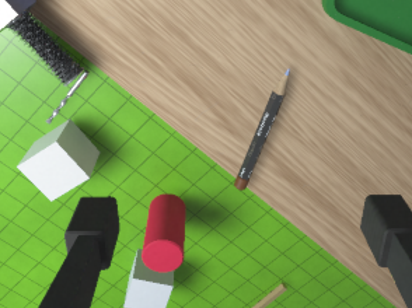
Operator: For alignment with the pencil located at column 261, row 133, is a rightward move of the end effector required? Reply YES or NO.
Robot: YES.
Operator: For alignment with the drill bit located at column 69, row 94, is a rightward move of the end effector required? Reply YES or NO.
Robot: NO.
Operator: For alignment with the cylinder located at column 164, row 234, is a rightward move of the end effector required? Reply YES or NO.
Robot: NO.
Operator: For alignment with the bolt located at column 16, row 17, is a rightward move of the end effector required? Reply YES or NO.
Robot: NO.
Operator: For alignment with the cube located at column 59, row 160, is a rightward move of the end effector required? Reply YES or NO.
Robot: NO.
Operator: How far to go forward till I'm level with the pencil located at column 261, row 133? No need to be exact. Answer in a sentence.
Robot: Only counting the approach direction, the pencil located at column 261, row 133 is forward of the fingertip plane by 19 cm.
